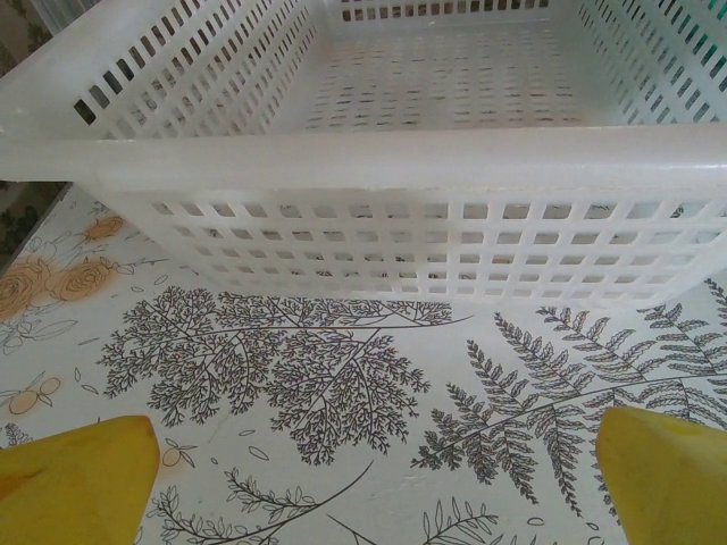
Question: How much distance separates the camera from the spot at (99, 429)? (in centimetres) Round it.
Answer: 8 cm

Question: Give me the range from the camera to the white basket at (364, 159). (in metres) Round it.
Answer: 0.09 m

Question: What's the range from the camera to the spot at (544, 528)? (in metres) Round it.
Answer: 0.13 m

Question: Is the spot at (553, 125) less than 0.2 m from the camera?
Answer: no

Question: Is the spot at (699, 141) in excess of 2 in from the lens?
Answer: yes

